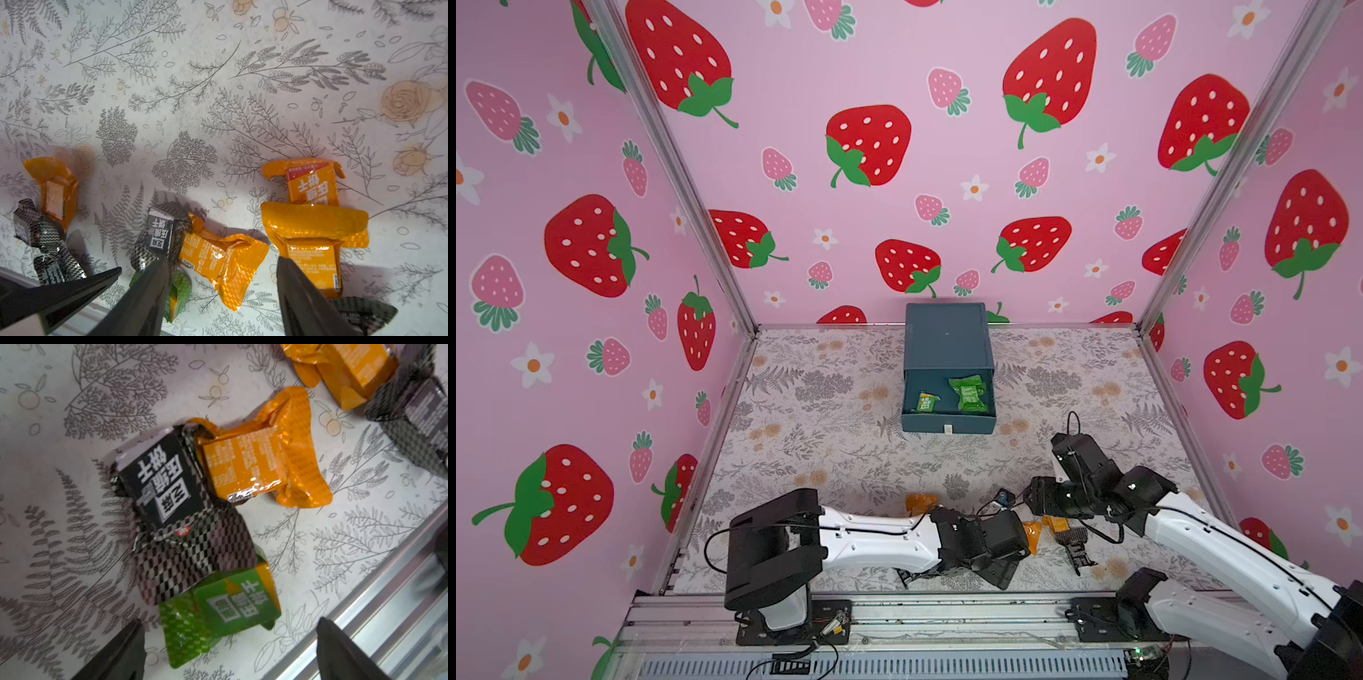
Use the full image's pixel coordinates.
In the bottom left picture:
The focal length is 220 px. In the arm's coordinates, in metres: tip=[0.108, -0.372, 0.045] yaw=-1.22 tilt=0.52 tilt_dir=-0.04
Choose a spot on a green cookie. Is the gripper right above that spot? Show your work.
Green cookie: at (220, 611)
Going straight down, the gripper lands at: (230, 615)
Error right in the image ≈ -0.004 m
Error up in the image ≈ 0.003 m
Image right, in the arm's axes = (cos(yaw), sin(yaw)) = (cos(-1.22), sin(-1.22)) = (0.344, -0.939)
Image up, in the arm's axes = (-sin(yaw), cos(yaw)) = (0.939, 0.344)
Move = error right × image right + error up × image up = -0.004 × (0.344, -0.939) + 0.003 × (0.939, 0.344) = (0.001, 0.005) m
Target = tip + move = (0.108, -0.372) + (0.001, 0.005) = (0.109, -0.367) m
Length of the move = √(0.001² + 0.005²) = 0.005 m
Lined up (within 0.02 m)? 0.005 < 0.02, so yes
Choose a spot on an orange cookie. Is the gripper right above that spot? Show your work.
Orange cookie: at (261, 460)
Going straight down, the gripper lands at: (230, 615)
Error right in the image ≈ 0.017 m
Error up in the image ≈ 0.072 m
Image right, in the arm's axes = (cos(yaw), sin(yaw)) = (cos(-1.22), sin(-1.22)) = (0.344, -0.939)
Image up, in the arm's axes = (-sin(yaw), cos(yaw)) = (0.939, 0.344)
Move = error right × image right + error up × image up = 0.017 × (0.344, -0.939) + 0.072 × (0.939, 0.344) = (0.073, 0.009) m
Target = tip + move = (0.108, -0.372) + (0.073, 0.009) = (0.181, -0.363) m
Length of the move = √(0.073² + 0.009²) = 0.074 m
Lined up (within 0.02 m)? 0.074 ≥ 0.02, so no
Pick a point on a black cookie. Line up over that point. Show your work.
Black cookie: at (167, 484)
Going straight down, the gripper lands at: (230, 615)
Error right in the image ≈ -0.029 m
Error up in the image ≈ 0.060 m
Image right, in the arm's axes = (cos(yaw), sin(yaw)) = (cos(-1.22), sin(-1.22)) = (0.344, -0.939)
Image up, in the arm's axes = (-sin(yaw), cos(yaw)) = (0.939, 0.344)
Move = error right × image right + error up × image up = -0.029 × (0.344, -0.939) + 0.060 × (0.939, 0.344) = (0.046, 0.048) m
Target = tip + move = (0.108, -0.372) + (0.046, 0.048) = (0.154, -0.324) m
Length of the move = √(0.046² + 0.048²) = 0.066 m
Lined up to begin with (within 0.02 m)? 0.066 ≥ 0.02, so no
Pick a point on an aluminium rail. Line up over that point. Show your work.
Aluminium rail: at (401, 605)
Going straight down, the gripper lands at: (230, 615)
Error right in the image ≈ 0.125 m
Error up in the image ≈ -0.015 m, ignoring height (the point only appears above the landing spot because of the viewpoint)
Image right, in the arm's axes = (cos(yaw), sin(yaw)) = (cos(-1.22), sin(-1.22)) = (0.344, -0.939)
Image up, in the arm's axes = (-sin(yaw), cos(yaw)) = (0.939, 0.344)
Move = error right × image right + error up × image up = 0.125 × (0.344, -0.939) + (-0.015) × (0.939, 0.344) = (0.029, -0.123) m
Target = tip + move = (0.108, -0.372) + (0.029, -0.123) = (0.137, -0.495) m
Length of the move = √(0.029² + (-0.123)²) = 0.126 m
Lined up to begin with (within 0.02 m)? 0.126 ≥ 0.02, so no
